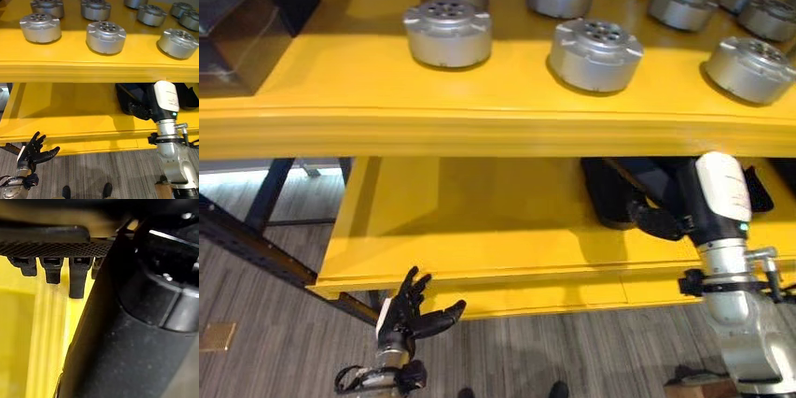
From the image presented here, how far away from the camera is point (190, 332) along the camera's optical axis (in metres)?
0.059

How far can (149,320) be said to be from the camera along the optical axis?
5.7cm

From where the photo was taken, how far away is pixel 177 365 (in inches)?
2.56

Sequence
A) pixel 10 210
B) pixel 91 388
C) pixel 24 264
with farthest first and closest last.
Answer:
pixel 24 264 → pixel 91 388 → pixel 10 210

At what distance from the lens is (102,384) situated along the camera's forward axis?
69mm

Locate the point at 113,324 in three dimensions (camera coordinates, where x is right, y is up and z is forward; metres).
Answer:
(0.004, -0.008, 0.060)

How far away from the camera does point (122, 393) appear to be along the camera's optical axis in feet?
0.228

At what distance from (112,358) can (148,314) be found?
1.9cm

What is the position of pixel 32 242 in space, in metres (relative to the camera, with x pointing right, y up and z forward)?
(-0.023, 0.020, 0.065)

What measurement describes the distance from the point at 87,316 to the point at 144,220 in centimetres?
3.5

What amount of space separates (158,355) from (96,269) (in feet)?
0.305

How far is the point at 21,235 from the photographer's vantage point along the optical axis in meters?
0.057

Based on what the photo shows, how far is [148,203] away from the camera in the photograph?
0.048 metres

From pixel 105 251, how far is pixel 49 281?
0.083 m

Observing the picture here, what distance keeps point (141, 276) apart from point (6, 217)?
0.040m

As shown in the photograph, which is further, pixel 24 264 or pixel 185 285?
pixel 24 264

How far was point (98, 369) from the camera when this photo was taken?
0.066 meters

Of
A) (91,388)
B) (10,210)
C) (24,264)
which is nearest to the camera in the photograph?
(10,210)

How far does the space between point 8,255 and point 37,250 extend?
1.7 cm

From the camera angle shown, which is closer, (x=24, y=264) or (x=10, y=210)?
(x=10, y=210)

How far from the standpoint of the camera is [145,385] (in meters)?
0.067

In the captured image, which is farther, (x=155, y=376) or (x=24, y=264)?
(x=24, y=264)

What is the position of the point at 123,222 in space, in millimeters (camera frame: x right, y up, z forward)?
(6, 21, 55)
